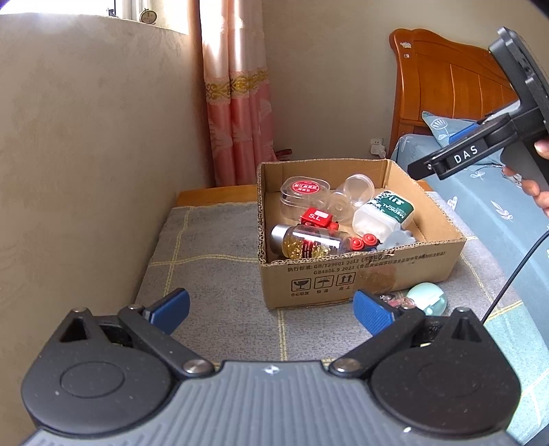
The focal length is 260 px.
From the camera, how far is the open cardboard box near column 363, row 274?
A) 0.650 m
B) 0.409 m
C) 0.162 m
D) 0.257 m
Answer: D) 0.257 m
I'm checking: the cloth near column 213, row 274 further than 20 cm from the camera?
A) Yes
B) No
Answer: A) Yes
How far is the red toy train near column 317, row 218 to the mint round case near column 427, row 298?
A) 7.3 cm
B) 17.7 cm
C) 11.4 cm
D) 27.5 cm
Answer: B) 17.7 cm
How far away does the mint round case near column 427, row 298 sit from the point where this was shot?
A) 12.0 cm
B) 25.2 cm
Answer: B) 25.2 cm
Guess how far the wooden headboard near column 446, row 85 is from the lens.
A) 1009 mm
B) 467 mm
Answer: A) 1009 mm
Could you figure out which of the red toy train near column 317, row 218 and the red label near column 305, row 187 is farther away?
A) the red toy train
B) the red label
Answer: B) the red label
